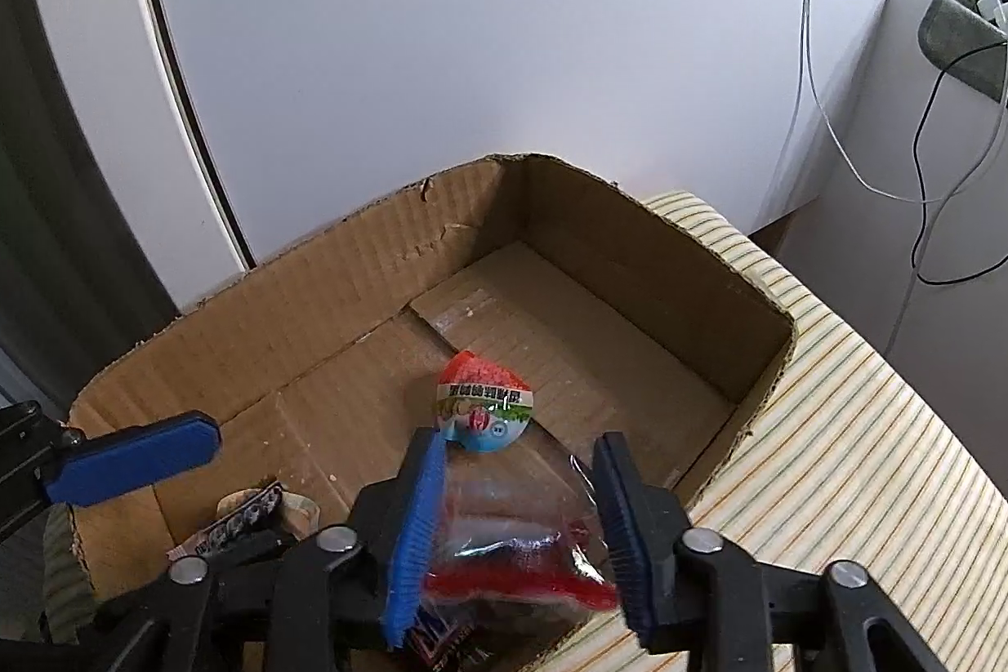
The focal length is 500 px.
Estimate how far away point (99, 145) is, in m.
0.126
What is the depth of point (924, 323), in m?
0.457
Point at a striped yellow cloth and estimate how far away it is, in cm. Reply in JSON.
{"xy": [844, 466], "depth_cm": 19.5}
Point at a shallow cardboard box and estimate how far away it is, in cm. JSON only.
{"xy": [521, 260], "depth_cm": 27.2}
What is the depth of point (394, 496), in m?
0.089
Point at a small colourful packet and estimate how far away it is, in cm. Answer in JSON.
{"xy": [485, 404], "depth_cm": 19.4}
